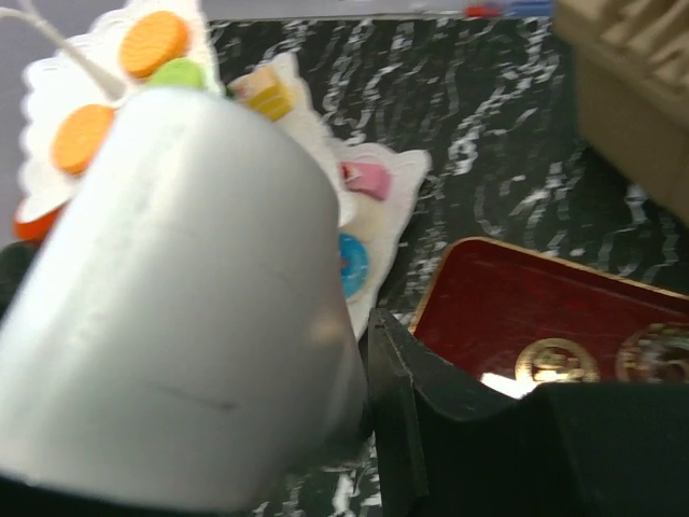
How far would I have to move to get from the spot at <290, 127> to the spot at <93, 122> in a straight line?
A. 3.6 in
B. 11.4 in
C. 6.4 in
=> C
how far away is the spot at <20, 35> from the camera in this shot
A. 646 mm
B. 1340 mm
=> A
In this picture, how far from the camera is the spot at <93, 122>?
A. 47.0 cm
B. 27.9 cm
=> B
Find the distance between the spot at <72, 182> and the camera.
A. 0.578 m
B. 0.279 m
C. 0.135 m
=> B
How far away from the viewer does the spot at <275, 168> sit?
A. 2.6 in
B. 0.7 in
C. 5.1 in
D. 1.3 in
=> A
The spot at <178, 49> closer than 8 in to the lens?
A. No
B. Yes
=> A
